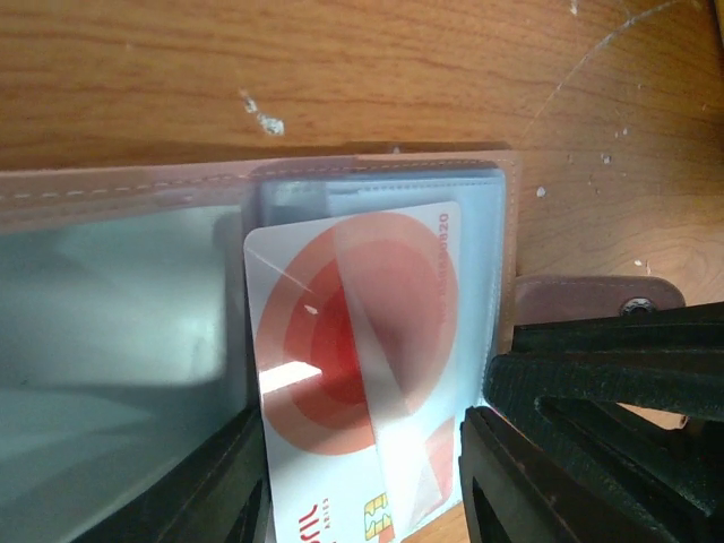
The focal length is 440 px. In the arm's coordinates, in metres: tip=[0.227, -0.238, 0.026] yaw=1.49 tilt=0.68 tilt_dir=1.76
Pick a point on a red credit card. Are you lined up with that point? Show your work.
Red credit card: pixel (351, 339)
Going straight down, the gripper lands at: (345, 419)
Offset right in the picture ≈ 0.004 m
Offset up in the picture ≈ 0.018 m
Picture right, in the arm's axes = (cos(yaw), sin(yaw)) = (cos(1.49), sin(1.49)) = (0.081, 0.997)
Picture up, in the arm's axes = (-sin(yaw), cos(yaw)) = (-0.997, 0.081)
Move = offset right · picture right + offset up · picture up = 0.004 · (0.081, 0.997) + 0.018 · (-0.997, 0.081) = (-0.018, 0.005) m
New position = tip + move = (0.227, -0.238) + (-0.018, 0.005) = (0.209, -0.233) m
Length of the move = √((-0.018)² + 0.005²) = 0.019 m
Lined up (within 0.02 m)? 0.019 < 0.02, so yes
